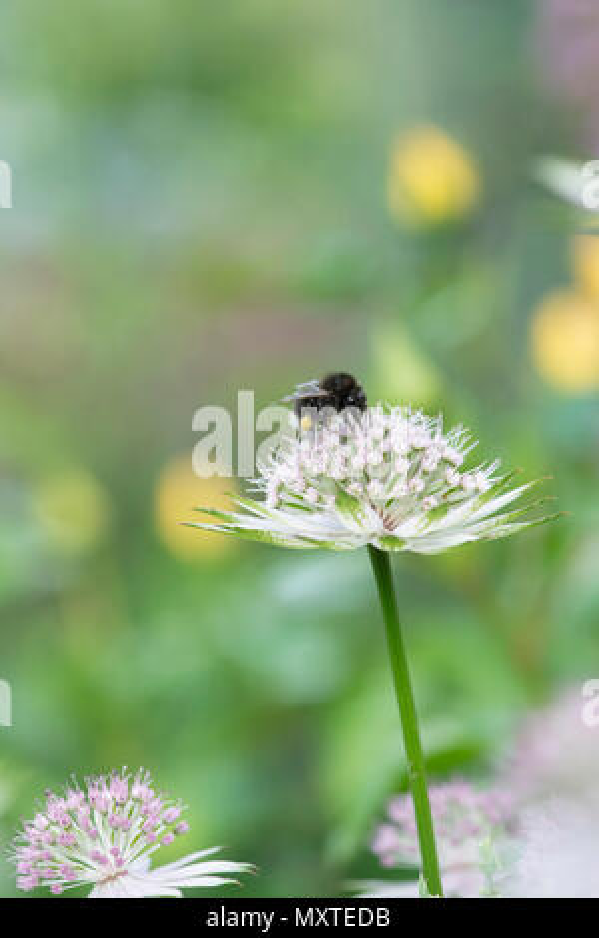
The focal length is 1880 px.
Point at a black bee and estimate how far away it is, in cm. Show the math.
Position in the image: (328, 396)
Edge pixels: (286, 400), (362, 390)
Size in the image = √((362 - 286)² + (400 - 390)²) = 77 px
True size ≈ 1.2 cm
Distance = focal length × true size / size in the image = 1880 × 1.2 / 77 = 29.3 cm
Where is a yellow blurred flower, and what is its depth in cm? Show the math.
Position in the image: (432, 178)
Edge pixels: (416, 128), (444, 220)
Size in the image = √((444 - 416)² + (220 - 128)²) = 96 px
True size ≈ 3.0 cm
Distance = focal length × true size / size in the image = 1880 × 3.0 / 96 = 58.8 cm
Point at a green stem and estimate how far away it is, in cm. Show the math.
Position in the image: (408, 723)
Edge pixels: (376, 547), (436, 895)
Size in the image = √((436 - 376)² + (895 - 547)²) = 353 px
True size ≈ 4.0 cm
Distance = focal length × true size / size in the image = 1880 × 4.0 / 353 = 21.3 cm
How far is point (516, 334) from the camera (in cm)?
66.4
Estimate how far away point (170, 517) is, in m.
0.66
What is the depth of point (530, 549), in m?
0.49
